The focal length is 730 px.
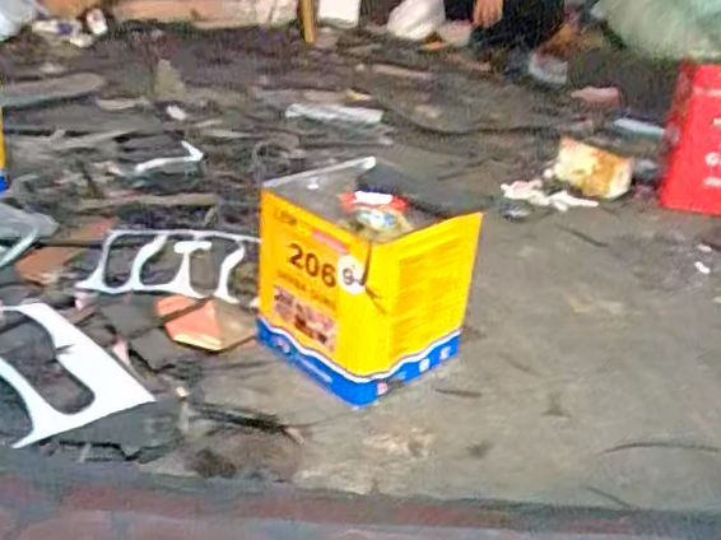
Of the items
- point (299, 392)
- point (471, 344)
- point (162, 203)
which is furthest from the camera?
point (162, 203)

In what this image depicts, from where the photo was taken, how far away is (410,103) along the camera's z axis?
87.85 inches

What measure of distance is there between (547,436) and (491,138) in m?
1.193

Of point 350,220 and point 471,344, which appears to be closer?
point 350,220

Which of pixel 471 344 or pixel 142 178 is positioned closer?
pixel 471 344

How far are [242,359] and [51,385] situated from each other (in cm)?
26.3

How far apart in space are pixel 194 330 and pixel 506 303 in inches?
20.89

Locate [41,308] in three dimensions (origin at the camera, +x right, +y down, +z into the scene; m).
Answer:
(-0.491, 0.060, 1.118)

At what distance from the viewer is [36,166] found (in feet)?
5.818

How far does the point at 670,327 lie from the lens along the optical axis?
1.245 meters

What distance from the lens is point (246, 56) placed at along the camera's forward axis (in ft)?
8.257

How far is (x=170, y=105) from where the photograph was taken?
2.128 metres

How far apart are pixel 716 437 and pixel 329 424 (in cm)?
53.7

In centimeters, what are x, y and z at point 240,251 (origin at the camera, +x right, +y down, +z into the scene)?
(-22.3, -3.4, 134.5)

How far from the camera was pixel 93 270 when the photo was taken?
1.258 meters

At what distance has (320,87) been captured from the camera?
2.495 meters

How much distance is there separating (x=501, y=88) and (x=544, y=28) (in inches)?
12.71

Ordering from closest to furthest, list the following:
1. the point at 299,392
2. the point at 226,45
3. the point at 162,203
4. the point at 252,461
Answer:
the point at 252,461, the point at 299,392, the point at 162,203, the point at 226,45

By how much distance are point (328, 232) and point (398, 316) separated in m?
0.145

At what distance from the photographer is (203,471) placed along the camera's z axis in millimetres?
865

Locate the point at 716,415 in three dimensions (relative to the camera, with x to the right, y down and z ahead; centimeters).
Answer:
(51.6, 21.1, 105.2)

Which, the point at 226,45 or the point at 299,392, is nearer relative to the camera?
the point at 299,392

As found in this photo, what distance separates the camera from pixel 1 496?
28.22 inches
